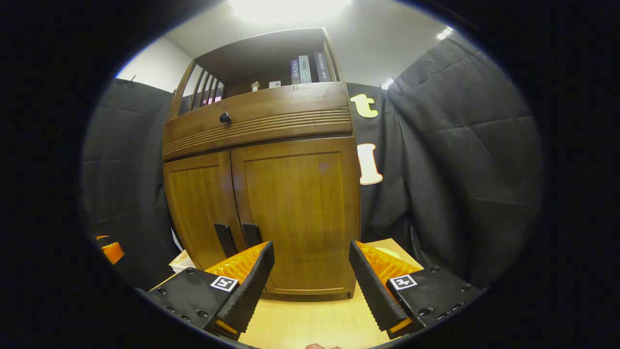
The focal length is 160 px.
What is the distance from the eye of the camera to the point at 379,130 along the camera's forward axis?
3.515 feet

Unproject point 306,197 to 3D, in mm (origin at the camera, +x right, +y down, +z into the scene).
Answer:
(-10, 46, 324)

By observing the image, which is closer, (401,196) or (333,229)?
(333,229)

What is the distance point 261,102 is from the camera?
298mm

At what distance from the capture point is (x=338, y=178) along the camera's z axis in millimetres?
316

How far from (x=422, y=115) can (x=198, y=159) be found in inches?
45.87

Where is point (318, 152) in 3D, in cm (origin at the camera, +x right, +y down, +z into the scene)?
(1.5, -5.8, 31.2)

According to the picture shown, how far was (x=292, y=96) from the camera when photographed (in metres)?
0.298

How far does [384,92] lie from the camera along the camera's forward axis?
110.6cm

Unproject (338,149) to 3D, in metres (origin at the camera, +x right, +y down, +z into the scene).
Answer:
(0.055, -0.066, 0.309)

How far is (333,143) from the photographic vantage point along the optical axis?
1.012 feet

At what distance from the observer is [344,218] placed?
324mm

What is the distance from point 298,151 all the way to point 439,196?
90.1 centimetres

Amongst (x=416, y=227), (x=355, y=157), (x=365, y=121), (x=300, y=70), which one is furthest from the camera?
(x=365, y=121)

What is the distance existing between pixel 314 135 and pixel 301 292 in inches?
20.15

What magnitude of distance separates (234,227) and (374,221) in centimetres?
95.0

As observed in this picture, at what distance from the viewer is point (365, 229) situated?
1008 millimetres

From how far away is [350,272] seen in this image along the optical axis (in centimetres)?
34.4

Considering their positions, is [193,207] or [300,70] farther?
[300,70]

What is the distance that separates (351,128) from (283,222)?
0.277 m

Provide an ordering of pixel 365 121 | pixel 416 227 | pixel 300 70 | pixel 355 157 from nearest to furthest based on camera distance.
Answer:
pixel 355 157, pixel 300 70, pixel 416 227, pixel 365 121

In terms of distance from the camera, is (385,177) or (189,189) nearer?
(189,189)

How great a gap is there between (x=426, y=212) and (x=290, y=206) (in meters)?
0.921
